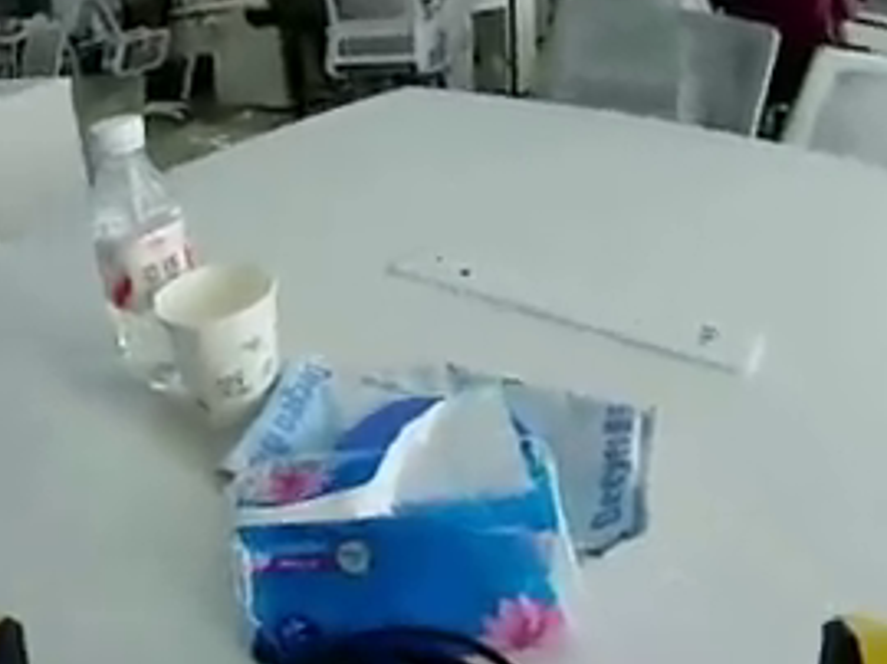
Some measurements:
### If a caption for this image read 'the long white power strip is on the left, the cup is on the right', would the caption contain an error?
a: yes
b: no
a

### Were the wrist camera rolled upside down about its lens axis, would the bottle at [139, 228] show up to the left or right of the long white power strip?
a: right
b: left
a

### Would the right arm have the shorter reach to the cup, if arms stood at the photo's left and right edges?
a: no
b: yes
a

